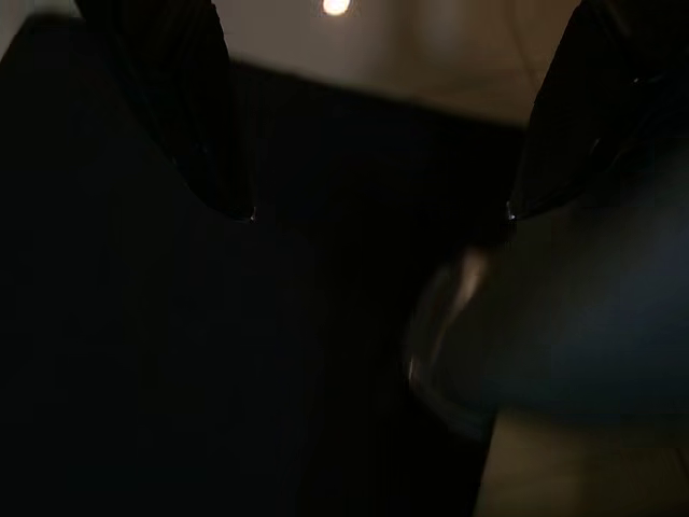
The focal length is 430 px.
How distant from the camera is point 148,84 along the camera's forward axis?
0.070 m

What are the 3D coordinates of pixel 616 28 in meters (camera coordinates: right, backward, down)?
(0.045, -0.071, -0.040)

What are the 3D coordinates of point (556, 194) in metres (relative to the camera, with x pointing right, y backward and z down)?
(0.048, -0.095, -0.016)

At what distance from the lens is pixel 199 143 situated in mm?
80

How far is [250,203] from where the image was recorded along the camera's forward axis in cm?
10.5

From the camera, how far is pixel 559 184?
0.094 metres

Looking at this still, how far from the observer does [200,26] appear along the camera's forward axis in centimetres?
7.4

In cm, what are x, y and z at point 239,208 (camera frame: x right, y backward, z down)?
(-2.5, -10.1, -1.4)

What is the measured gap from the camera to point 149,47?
66 millimetres

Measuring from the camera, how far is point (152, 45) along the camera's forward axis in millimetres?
66

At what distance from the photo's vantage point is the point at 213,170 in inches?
3.43

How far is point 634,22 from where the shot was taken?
0.224 ft
